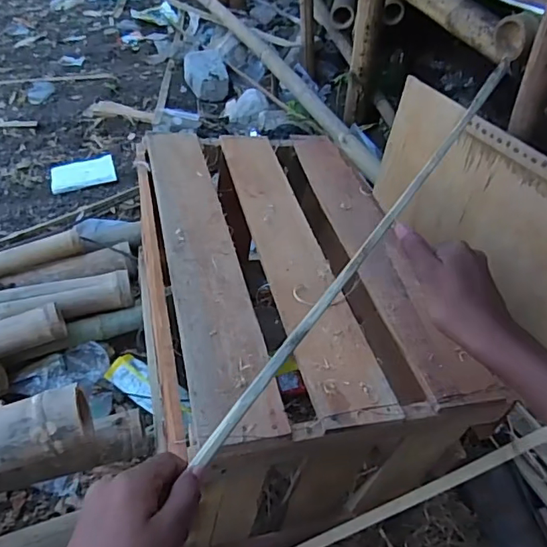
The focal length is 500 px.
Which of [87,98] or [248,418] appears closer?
[248,418]

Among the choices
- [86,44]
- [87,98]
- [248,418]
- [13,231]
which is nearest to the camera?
[248,418]

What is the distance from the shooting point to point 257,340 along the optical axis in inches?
21.16

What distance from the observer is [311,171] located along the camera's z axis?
839 millimetres

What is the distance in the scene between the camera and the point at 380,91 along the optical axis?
149.2 cm

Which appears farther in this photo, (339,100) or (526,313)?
(339,100)

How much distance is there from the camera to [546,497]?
73.4 cm

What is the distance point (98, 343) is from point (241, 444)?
0.62 m

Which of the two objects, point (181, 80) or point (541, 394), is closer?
point (541, 394)

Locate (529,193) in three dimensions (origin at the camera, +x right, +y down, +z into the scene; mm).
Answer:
(400, -125, 781)

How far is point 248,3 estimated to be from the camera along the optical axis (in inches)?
89.27

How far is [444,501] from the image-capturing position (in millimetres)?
761

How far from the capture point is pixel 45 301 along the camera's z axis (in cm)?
94.8

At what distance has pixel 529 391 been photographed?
0.38m

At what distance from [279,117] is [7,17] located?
5.311ft

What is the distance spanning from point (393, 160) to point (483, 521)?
697 millimetres

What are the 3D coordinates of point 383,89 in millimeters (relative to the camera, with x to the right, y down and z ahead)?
(326, -547, 1491)

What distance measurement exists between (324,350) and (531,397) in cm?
21.8

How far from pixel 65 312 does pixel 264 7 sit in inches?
68.84

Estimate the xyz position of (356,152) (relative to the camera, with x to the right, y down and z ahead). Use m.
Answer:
(0.207, -0.301, 1.245)

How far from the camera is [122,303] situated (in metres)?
1.00

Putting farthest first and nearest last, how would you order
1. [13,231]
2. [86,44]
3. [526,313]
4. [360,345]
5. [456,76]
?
[86,44], [456,76], [13,231], [526,313], [360,345]

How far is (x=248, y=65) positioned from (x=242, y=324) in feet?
4.78
